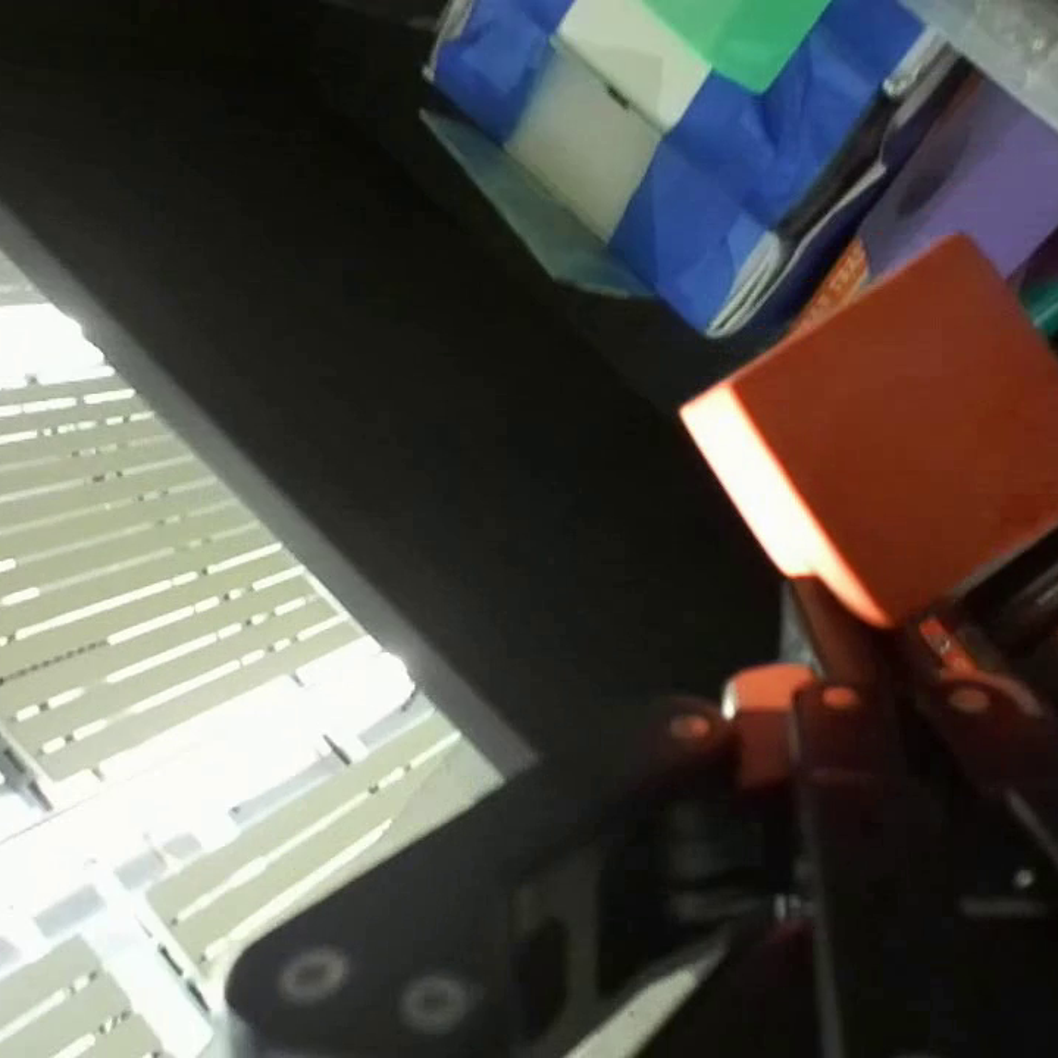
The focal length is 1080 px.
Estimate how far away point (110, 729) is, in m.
3.447
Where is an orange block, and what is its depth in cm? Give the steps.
Pixel: (900, 438)
Edges: (758, 536), (1048, 349)
Size in pixels = √((1048 − 758)² + (536 − 349)²) = 345 px
Actual size ≈ 4.9 cm
Depth = focal length × actual size / size in pixels = 1080 × 4.9 / 345 = 15.3 cm
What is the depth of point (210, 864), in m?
3.335
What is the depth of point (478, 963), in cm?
8.7
